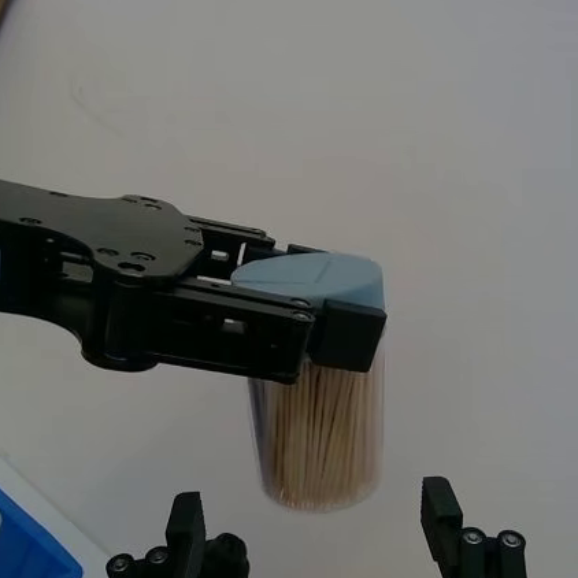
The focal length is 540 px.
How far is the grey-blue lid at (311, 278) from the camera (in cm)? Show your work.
Actual span ≈ 4.6 cm
Edges: (232, 277), (382, 280)
Apparent span = √((382 - 232)² + (280 - 277)²) = 150 px
Depth = focal length × actual span / apparent span = 540 × 4.6 / 150 = 16.6 cm
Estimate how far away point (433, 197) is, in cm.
45.2
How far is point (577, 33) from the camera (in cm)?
41.9
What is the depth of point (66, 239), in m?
0.133
